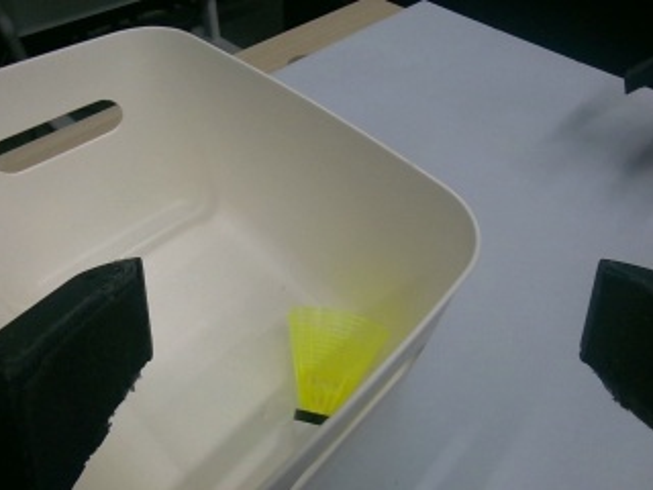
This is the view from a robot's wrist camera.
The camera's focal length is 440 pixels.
[request] Farther one, the bin at column 423, row 192 or the yellow shuttlecock at column 331, row 358? Format: JSON
[reply] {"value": "yellow shuttlecock"}
[request] How much distance lies between the spot at column 160, row 378 and the yellow shuttlecock at column 331, row 358, point to point (millimeters)? Format: JSON
[reply] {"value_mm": 115}
[request] what is distance of the spot at column 307, row 150 to the camera
Give it in millimeters. Format: JSON
[reply] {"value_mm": 257}
[request] I'd like the distance from the camera to the spot at column 160, row 378. Give it in millimeters. Format: JSON
[reply] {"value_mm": 286}
[request] Depth to the spot at column 349, row 227, please. Give it in millimeters. Format: JSON
[reply] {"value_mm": 267}
[request] What's the camera's distance to the spot at column 192, row 47 (millimeters)? Format: JSON
[reply] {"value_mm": 277}
